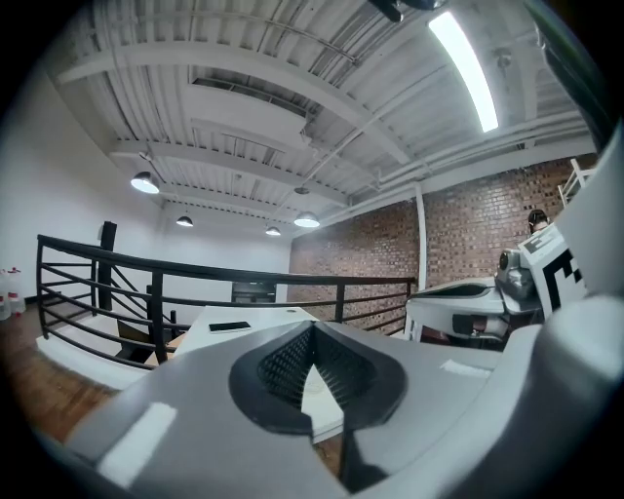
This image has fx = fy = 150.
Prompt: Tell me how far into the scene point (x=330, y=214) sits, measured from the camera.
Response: 448.6 centimetres

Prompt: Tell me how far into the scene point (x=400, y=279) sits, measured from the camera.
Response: 182.3 centimetres

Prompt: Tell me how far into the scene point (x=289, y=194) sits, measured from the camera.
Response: 362.5 centimetres

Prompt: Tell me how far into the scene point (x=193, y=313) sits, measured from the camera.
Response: 415.8 centimetres

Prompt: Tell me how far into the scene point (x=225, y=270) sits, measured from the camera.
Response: 86.5 centimetres

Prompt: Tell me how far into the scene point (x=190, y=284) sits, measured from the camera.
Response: 428.2 centimetres

